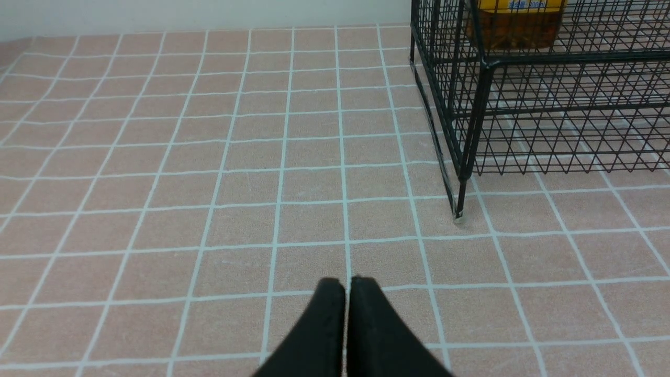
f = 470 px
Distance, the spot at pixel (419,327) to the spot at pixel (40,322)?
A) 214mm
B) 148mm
A)
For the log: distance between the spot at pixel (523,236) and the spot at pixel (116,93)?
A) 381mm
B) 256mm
A)
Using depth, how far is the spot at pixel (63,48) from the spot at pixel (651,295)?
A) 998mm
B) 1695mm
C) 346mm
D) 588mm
D)
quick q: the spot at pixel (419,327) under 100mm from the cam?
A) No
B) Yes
A)
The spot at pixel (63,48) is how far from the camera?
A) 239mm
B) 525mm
B)
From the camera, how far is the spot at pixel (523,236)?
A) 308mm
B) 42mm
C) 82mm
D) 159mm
A)
